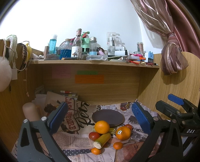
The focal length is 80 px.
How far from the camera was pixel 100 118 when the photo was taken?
1.412 ft

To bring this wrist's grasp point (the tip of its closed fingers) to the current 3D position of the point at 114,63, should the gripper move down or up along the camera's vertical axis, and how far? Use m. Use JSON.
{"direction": "up", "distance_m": 0.109}

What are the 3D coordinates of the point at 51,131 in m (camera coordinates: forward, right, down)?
(0.052, -0.048, 0.050)

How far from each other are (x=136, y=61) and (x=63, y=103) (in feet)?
1.238

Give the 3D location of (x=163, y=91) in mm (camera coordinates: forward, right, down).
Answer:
(342, 385, 64)

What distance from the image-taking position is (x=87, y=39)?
41.2 cm

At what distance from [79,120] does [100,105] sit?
8.58 inches

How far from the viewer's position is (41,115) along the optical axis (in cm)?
31.4

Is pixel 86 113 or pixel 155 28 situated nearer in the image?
pixel 155 28

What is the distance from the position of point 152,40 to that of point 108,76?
1.556ft

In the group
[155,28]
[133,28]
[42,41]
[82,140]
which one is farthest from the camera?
[133,28]

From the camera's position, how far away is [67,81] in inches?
20.02

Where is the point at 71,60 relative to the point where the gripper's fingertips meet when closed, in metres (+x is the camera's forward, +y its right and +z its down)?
(0.161, -0.116, -0.116)

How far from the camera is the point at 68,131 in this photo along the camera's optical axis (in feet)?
0.963

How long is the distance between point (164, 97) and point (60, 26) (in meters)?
0.878

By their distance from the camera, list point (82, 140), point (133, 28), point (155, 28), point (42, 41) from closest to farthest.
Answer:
point (82, 140)
point (155, 28)
point (42, 41)
point (133, 28)

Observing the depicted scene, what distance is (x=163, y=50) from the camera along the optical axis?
0.265 m

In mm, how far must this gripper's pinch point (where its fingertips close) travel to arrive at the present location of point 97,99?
453

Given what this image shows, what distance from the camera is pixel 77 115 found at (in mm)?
444

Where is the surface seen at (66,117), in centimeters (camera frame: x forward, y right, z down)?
(39.4, -20.3, 22.7)

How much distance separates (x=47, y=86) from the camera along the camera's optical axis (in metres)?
0.479

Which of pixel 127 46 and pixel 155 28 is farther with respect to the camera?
pixel 127 46

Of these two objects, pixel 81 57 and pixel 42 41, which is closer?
pixel 81 57

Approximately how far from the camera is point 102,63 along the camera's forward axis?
0.315 meters

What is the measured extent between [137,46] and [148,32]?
0.194 meters

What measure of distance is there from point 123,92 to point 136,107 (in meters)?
0.525

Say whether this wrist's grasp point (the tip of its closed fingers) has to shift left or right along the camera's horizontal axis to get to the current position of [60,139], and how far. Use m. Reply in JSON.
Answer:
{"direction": "left", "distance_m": 0.166}
